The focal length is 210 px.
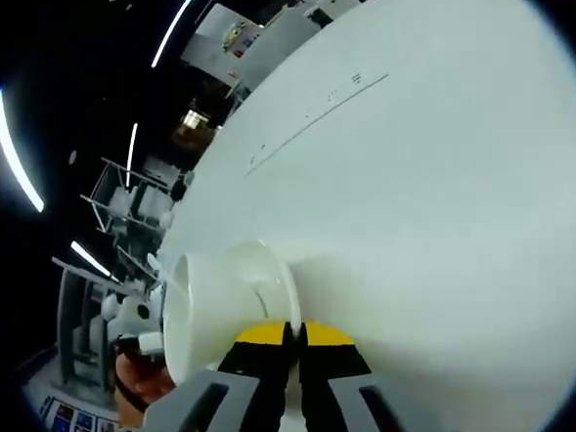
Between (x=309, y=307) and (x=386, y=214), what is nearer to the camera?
(x=386, y=214)

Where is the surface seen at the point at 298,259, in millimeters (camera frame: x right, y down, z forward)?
(10, 40, 189)

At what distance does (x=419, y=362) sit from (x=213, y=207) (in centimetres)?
48.6

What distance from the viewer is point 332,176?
0.20 meters

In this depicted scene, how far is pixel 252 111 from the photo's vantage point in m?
0.57

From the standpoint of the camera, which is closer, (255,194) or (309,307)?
(309,307)

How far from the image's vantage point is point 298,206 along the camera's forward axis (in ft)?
0.72

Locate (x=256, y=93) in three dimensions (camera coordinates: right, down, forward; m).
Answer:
(-0.120, -0.467, 0.680)

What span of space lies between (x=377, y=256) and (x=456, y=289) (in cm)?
6.0

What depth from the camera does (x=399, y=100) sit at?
0.520 feet

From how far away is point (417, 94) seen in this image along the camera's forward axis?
143mm

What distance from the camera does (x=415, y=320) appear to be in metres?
0.09

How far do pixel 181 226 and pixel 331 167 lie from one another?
0.79 meters

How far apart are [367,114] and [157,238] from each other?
2732 mm

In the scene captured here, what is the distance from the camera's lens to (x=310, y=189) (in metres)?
0.21

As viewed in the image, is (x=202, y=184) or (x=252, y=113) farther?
(x=202, y=184)

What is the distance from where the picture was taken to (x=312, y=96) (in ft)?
1.00
